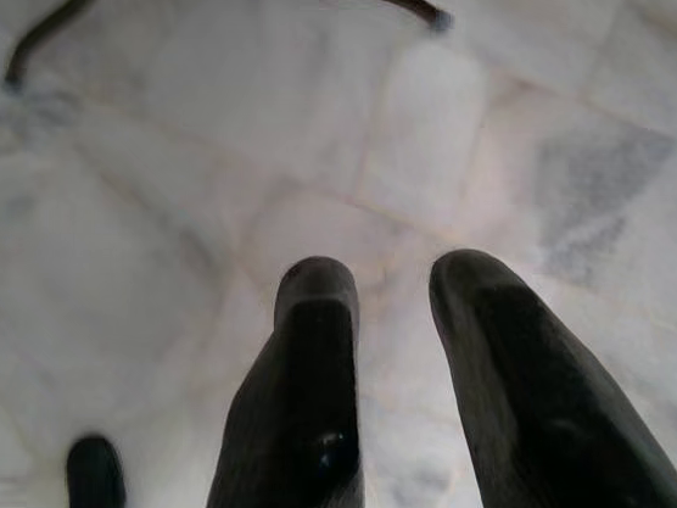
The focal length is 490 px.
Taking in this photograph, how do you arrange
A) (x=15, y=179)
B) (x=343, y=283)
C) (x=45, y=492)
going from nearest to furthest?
(x=343, y=283) → (x=45, y=492) → (x=15, y=179)

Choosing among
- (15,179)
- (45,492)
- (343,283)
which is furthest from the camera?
(15,179)

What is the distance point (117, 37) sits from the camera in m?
0.83

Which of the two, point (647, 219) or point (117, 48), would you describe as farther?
point (117, 48)

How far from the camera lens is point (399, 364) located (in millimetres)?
662

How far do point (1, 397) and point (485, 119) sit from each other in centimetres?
77.2

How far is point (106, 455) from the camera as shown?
2.105ft

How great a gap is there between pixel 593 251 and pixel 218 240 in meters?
0.52

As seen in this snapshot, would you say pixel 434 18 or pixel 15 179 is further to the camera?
pixel 15 179

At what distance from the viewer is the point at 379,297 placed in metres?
0.67

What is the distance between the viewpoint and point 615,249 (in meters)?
0.68

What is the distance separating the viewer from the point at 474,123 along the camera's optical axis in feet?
2.28

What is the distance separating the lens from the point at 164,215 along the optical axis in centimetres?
70.2

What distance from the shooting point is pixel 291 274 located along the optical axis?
0.310 ft

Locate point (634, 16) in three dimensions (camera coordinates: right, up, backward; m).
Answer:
(0.468, 0.375, -0.775)

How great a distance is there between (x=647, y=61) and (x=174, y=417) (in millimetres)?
864

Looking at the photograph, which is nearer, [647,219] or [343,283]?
[343,283]

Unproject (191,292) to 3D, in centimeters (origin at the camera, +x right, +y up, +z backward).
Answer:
(-20.2, -5.4, -67.5)

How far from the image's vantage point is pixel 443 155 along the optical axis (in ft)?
2.25

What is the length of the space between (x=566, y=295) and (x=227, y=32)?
65.6cm

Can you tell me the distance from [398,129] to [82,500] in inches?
25.28

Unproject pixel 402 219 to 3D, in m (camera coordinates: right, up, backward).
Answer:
(0.088, 0.047, -0.680)

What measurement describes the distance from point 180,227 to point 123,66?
32.8 centimetres
